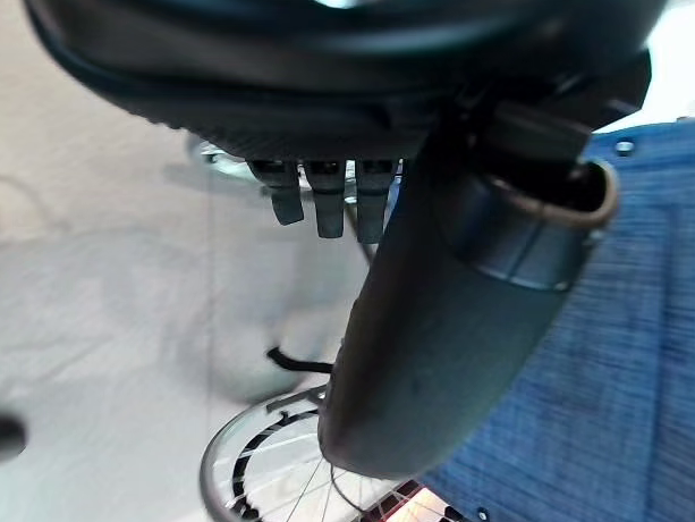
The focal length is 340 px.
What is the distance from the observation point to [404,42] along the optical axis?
0.165 feet

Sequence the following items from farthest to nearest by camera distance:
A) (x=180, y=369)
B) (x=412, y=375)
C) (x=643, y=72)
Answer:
(x=180, y=369)
(x=412, y=375)
(x=643, y=72)

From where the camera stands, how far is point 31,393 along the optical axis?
21.65 inches

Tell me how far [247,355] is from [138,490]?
1.029ft

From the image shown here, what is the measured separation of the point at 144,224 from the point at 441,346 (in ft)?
2.217

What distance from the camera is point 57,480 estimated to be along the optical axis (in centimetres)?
57.1

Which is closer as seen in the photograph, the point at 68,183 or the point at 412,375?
the point at 412,375

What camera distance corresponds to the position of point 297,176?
0.459 ft

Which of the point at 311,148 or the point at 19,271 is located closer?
the point at 311,148

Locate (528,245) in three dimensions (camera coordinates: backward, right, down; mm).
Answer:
(-56, 30, -3)

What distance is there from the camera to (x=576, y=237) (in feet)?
0.173

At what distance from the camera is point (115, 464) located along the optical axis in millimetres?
629

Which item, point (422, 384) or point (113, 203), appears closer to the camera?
point (422, 384)

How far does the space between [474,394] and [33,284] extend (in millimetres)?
691

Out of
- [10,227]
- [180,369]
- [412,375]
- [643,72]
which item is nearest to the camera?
[643,72]

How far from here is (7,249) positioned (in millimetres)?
515

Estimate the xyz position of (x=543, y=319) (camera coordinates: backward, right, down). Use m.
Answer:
(-0.063, 0.037, 0.011)

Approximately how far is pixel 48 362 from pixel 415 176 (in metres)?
0.725

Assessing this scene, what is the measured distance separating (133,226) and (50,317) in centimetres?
18.8

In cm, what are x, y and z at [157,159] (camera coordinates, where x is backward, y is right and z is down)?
(-61.3, -32.7, -17.4)

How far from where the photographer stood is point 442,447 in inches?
3.29

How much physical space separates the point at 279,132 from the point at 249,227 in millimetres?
698

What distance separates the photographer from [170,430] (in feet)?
2.268
